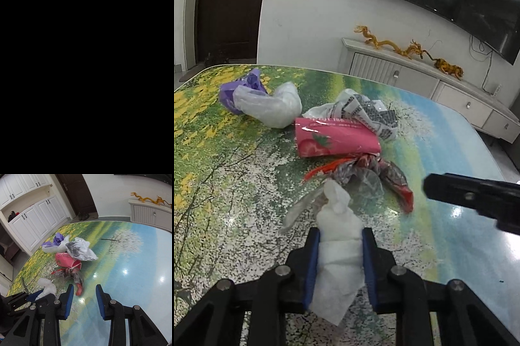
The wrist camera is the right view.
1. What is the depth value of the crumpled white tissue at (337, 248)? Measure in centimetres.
10.0 cm.
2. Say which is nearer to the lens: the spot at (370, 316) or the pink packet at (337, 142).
The nearer one is the spot at (370, 316).
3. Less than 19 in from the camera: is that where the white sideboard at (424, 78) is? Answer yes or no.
no
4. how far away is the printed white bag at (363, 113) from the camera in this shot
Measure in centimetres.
The printed white bag at (363, 113) sits about 16.4 cm away.
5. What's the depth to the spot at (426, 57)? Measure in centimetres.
It's about 114.8 cm away.
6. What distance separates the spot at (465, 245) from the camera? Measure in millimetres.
Approximately 150 mm.
